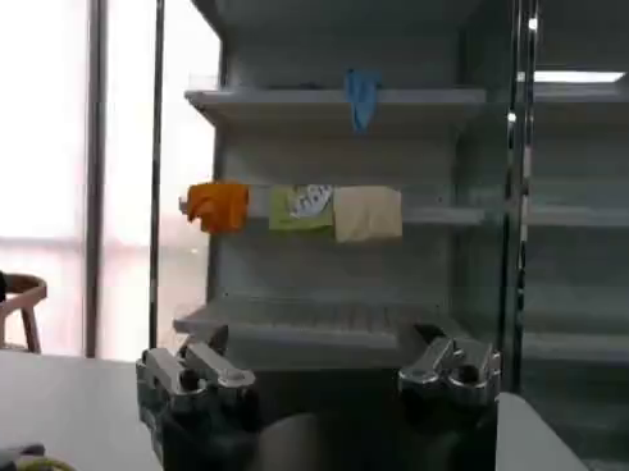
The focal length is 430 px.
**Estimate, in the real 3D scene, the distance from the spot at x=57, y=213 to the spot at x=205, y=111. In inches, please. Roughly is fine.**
approximately 44 inches

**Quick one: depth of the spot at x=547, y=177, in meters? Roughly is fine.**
approximately 1.40 meters

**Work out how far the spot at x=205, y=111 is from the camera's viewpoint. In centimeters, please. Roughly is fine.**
approximately 143 centimeters

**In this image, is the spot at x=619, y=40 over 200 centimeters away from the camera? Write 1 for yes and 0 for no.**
0

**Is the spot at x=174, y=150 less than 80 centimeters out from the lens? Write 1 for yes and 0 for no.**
0

